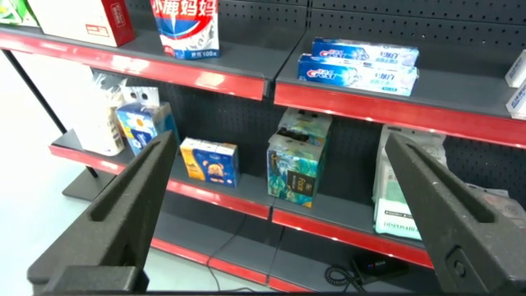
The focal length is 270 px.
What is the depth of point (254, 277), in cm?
97.6
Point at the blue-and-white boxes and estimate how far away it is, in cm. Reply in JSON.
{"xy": [357, 74], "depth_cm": 46.6}
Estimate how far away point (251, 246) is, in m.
1.034
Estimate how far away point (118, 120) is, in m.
0.864
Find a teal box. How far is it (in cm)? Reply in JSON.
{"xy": [293, 164], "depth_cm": 66.9}
